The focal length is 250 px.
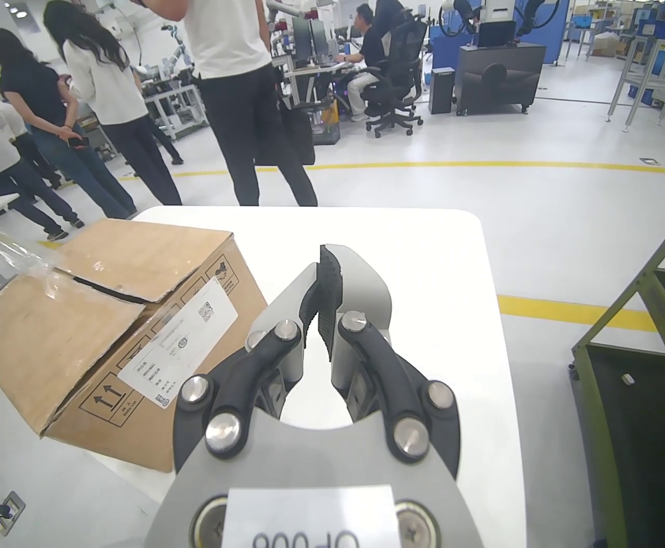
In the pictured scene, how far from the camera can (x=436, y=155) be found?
2182 millimetres

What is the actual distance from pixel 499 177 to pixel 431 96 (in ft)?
6.17

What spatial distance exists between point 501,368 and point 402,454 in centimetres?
32.2

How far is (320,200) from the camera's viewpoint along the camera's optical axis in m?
1.94

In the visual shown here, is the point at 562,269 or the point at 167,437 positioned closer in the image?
the point at 167,437

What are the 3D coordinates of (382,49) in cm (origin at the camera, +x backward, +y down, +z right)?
(-244.9, -223.8, 62.5)

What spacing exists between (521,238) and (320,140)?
219.9 centimetres

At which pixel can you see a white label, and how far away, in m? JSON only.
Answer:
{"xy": [177, 347], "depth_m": 0.259}

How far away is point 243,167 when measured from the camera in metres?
1.27

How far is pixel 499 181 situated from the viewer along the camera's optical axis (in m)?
1.74

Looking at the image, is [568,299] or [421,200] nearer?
[568,299]

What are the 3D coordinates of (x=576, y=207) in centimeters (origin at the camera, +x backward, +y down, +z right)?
(-141.0, -35.4, 158.0)

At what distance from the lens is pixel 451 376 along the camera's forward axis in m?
0.29

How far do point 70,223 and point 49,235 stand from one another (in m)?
0.22

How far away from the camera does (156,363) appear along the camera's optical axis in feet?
0.79

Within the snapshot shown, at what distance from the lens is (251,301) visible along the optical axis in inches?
14.17

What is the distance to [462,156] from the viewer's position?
2.10m

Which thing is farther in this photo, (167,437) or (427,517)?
(167,437)
